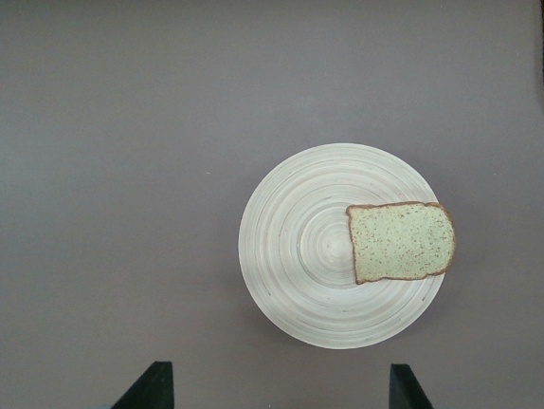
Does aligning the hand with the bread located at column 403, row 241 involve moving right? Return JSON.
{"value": true}
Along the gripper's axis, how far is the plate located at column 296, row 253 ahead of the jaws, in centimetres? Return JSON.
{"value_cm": 38.9}
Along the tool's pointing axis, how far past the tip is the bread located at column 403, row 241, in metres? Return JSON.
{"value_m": 0.349}
